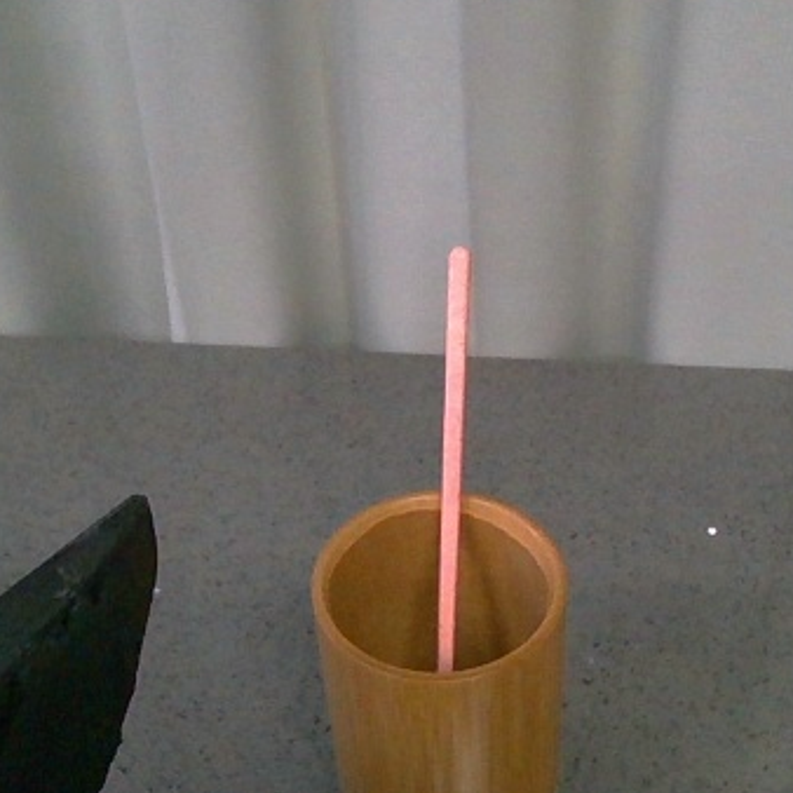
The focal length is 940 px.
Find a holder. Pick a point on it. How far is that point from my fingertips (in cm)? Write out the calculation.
Where the fingertips would meet: pixel (517, 524), depth ~ 10.0 cm
Holder: pixel (439, 737), depth ~ 27.3 cm
Forward = object depth - fingertip depth = 27.3 - 10.0 = 17.3 cm
Right of the fingertips ~ -0.9 cm
Down from the fingertips ~ 10.2 cm
Straight-line distance = sqrt(forward**2 + right**2 + down**2) = sqrt(17.3**2 + (-0.9)**2 + 10.2**2) = 20.1 cm
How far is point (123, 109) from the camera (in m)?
0.607
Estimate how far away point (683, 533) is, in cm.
49.6
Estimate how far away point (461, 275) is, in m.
0.326
